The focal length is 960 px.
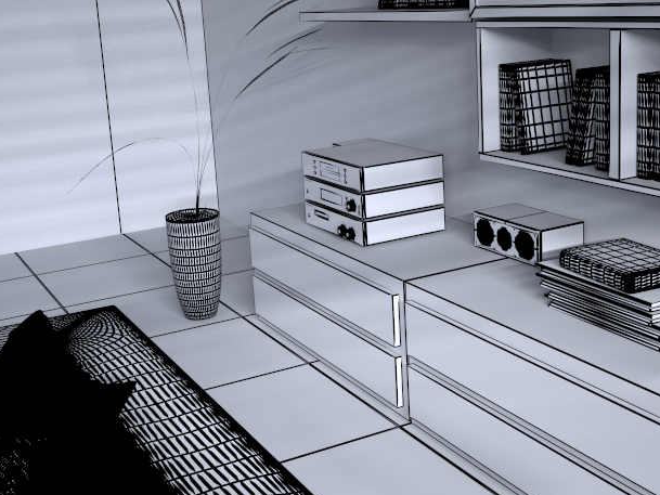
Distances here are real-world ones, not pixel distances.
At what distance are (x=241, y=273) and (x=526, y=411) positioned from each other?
2.37 metres

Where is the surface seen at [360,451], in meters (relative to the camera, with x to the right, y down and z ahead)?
(0.09, 0.58, 2.80)

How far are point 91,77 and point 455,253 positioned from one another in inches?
113

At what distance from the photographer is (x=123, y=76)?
524 cm

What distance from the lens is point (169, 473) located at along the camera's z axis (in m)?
1.59

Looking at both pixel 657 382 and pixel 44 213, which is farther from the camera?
pixel 44 213

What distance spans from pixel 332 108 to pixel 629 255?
2.04 m

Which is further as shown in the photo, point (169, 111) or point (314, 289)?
point (169, 111)

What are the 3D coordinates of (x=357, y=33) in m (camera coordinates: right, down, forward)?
(0.11, -0.89, 3.90)

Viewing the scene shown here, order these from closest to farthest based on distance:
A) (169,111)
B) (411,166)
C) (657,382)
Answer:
(657,382) → (411,166) → (169,111)

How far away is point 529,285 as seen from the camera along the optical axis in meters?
2.73

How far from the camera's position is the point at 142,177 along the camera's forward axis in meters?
5.42

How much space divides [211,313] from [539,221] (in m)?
1.54

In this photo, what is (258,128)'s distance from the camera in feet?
16.3

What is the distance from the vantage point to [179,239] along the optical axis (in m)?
3.80

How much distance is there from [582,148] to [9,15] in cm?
346

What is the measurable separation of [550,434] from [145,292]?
2454 millimetres

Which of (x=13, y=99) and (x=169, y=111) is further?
(x=169, y=111)

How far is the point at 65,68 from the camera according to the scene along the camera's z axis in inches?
200

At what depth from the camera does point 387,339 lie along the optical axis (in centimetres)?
294

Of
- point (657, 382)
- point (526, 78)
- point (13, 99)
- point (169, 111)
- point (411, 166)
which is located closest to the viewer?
point (657, 382)

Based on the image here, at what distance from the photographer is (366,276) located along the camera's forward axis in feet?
9.95

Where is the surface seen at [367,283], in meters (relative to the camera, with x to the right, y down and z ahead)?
(0.12, 0.11, 2.99)
